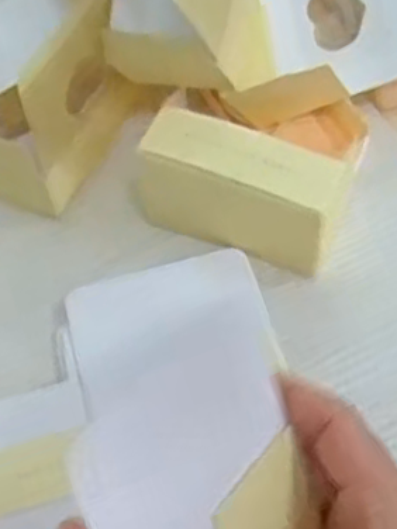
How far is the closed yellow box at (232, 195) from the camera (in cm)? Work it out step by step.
Opposite edges: (138, 145), (338, 225)
True size ≈ 10.8 cm
Size in pixels = sqrt((338 - 138)^2 + (225 - 145)^2) = 215 px
Focal length ≈ 890 px
Distance from the camera = focal length * true size / size in pixels = 890 * 10.8 / 215 = 44.7 cm
